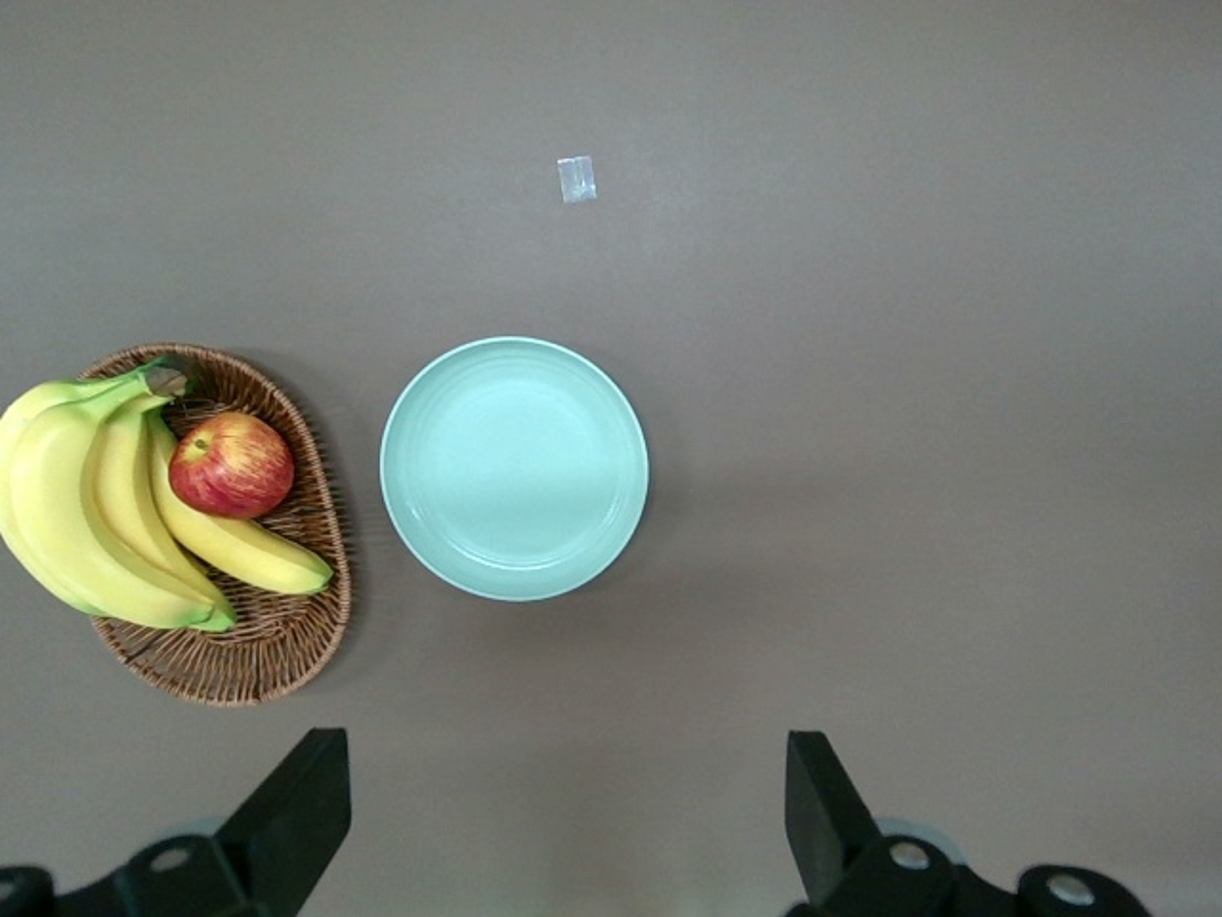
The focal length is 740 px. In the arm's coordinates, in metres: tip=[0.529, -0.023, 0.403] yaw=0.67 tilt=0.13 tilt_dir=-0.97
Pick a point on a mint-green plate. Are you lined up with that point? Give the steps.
Mint-green plate: at (516, 459)
Spot straight below the gripper: (607, 434)
Offset right in the image ≈ -0.071 m
Offset up in the image ≈ -0.018 m
Image right, in the arm's axes = (cos(yaw), sin(yaw)) = (cos(0.67), sin(0.67)) = (0.784, 0.621)
Image up, in the arm's axes = (-sin(yaw), cos(yaw)) = (-0.621, 0.784)
Move = offset right × image right + offset up × image up = -0.071 × (0.784, 0.621) + (-0.018) × (-0.621, 0.784) = (-0.044, -0.058) m
Target = tip + move = (0.529, -0.023) + (-0.044, -0.058) = (0.485, -0.081) m
Distance to move = √((-0.044)² + (-0.058)²) = 0.073 m
Lined up (within 0.02 m)? 0.073 ≥ 0.02, so no
